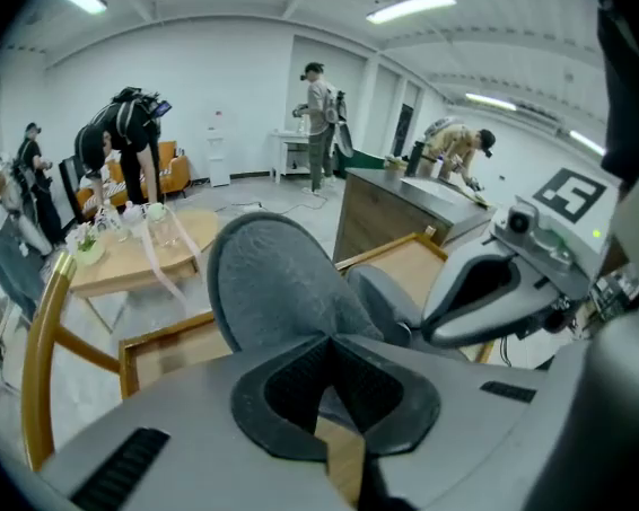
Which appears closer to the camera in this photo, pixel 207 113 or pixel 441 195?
pixel 441 195

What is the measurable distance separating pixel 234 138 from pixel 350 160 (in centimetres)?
205.0

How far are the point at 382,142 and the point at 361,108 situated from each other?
3.465ft

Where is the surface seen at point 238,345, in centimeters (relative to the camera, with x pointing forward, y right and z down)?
(10.5, -5.6, 6.2)

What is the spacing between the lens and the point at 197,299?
3.127 feet

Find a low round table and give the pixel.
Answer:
[130, 255]

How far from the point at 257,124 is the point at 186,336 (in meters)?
3.13

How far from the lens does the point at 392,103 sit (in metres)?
2.90

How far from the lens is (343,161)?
3042 millimetres

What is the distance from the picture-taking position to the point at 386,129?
3.31 m

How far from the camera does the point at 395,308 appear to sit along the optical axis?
8.53 inches

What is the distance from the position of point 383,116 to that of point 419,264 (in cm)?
434.4

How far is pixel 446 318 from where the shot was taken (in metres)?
0.10

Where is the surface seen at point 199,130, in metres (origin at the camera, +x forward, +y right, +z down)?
(1.923, -1.822, -1.867)

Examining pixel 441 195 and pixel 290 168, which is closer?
pixel 441 195

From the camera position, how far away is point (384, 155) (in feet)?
12.07

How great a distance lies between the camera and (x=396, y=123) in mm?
3148

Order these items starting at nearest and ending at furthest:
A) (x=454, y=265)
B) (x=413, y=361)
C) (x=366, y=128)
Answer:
(x=413, y=361) < (x=454, y=265) < (x=366, y=128)
